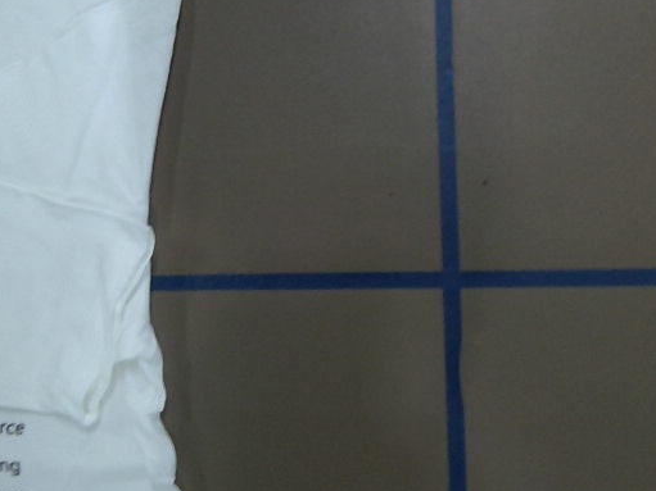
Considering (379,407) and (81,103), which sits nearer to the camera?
(379,407)

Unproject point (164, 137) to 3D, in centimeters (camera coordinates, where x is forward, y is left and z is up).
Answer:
(37.0, 10.3, 6.8)

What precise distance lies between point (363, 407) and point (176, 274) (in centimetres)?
13.8

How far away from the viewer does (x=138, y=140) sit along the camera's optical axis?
367 millimetres

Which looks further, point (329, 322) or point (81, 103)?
point (81, 103)

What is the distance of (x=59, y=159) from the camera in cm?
37.1

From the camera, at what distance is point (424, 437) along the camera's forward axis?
34.2cm

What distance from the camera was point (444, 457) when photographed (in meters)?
0.340

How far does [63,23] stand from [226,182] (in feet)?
0.506

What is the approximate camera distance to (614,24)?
1.156 ft

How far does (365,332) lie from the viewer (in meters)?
0.349

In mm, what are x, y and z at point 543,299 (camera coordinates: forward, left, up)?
(343, -122, -31)

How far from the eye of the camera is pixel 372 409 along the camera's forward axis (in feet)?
1.134

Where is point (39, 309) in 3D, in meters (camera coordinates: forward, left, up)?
(0.363, 0.180, -0.040)

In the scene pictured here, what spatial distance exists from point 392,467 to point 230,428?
0.318 ft

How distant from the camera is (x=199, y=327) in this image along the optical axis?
1.175ft

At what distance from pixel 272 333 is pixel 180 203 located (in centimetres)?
9.9

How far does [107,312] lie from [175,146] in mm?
111

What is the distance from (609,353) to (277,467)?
19.9 cm

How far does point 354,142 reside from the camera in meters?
0.359
